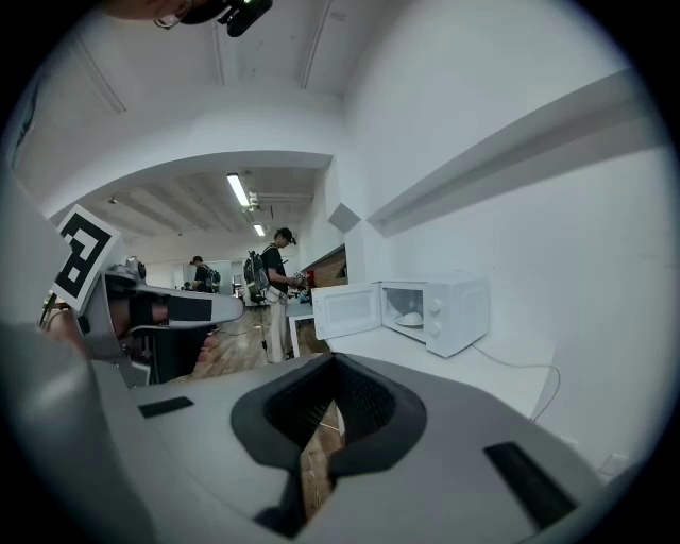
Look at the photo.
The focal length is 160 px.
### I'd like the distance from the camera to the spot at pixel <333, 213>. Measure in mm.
1366mm

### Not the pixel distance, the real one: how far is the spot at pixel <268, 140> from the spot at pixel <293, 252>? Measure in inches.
161.5in

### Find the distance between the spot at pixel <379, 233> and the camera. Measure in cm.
122.9cm

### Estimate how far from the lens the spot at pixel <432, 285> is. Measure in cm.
48.6cm

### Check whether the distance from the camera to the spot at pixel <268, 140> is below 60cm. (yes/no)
no

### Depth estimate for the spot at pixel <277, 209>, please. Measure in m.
3.995m

